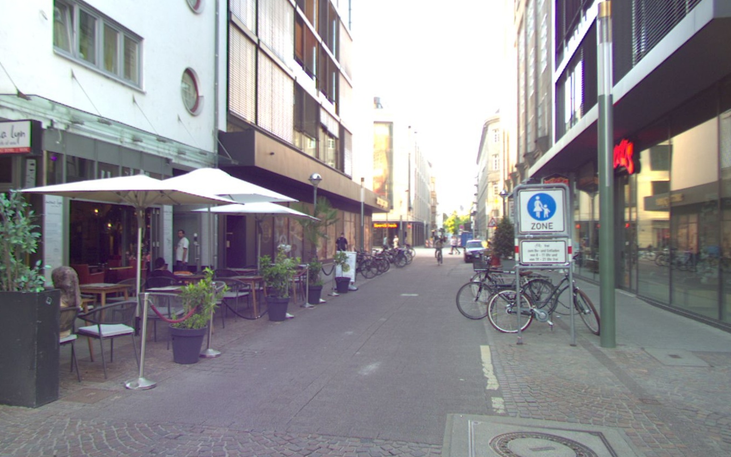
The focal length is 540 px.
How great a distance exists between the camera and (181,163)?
14130mm

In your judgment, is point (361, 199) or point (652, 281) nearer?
point (652, 281)

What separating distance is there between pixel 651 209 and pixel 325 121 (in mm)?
19592

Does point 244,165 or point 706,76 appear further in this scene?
point 244,165

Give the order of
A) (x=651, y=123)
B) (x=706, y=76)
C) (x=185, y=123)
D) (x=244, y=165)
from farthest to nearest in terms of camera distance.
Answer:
1. (x=244, y=165)
2. (x=185, y=123)
3. (x=651, y=123)
4. (x=706, y=76)

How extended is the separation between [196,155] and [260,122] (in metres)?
4.97

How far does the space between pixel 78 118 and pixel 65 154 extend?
0.78m

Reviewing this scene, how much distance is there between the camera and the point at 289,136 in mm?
22783

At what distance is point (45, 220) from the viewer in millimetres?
9308

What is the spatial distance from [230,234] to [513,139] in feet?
104

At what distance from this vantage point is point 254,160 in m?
16.1

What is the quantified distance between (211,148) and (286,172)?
144 inches

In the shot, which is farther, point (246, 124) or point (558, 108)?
point (558, 108)

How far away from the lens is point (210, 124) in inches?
623

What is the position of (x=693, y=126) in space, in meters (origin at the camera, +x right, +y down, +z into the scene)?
(7.42, -2.26, 13.05)

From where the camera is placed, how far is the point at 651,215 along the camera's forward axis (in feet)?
40.2

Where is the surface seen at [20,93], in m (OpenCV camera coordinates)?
(-5.29, -2.02, 7.90)

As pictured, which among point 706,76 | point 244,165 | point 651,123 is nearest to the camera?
point 706,76

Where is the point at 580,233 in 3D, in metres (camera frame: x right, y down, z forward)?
(2.88, 0.06, 7.62)

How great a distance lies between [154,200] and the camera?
9.26 metres

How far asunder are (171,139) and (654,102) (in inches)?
421

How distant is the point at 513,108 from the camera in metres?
44.5

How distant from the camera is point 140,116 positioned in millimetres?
12243
